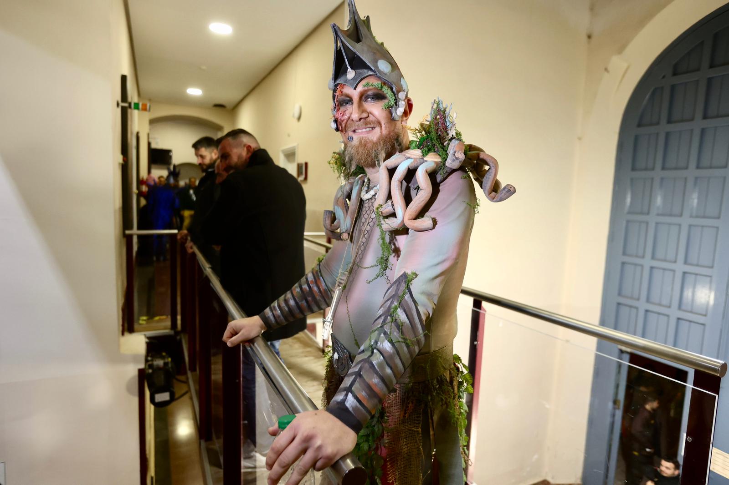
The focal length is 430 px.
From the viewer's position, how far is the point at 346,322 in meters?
1.19

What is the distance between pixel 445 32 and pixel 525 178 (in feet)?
4.56

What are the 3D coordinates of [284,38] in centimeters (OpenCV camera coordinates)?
(-79, -201, 423)

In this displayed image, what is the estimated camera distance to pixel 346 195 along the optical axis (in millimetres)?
1313

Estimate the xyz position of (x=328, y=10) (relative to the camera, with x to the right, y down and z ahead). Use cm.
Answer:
(-29, -189, 350)

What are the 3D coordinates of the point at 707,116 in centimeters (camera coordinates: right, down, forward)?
(248, -91, 311)

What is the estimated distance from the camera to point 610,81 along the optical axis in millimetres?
3664

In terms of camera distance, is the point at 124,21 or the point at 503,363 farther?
the point at 124,21

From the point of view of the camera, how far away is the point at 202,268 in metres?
2.28

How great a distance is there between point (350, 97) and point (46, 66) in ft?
6.34

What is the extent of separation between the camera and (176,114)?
855 centimetres

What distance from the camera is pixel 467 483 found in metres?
2.01

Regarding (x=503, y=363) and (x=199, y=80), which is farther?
(x=199, y=80)

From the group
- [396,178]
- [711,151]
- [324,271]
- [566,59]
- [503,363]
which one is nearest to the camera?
[396,178]

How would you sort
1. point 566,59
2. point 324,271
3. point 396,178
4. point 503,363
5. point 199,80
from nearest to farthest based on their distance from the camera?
1. point 396,178
2. point 324,271
3. point 503,363
4. point 566,59
5. point 199,80

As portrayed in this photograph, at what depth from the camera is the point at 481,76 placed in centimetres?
340

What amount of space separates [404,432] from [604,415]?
5.41ft

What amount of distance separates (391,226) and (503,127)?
2883 millimetres

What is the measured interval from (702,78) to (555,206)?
138 centimetres

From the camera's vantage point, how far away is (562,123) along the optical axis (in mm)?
3852

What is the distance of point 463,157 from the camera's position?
3.37ft

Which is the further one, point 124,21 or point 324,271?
point 124,21

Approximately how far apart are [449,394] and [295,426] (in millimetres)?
539
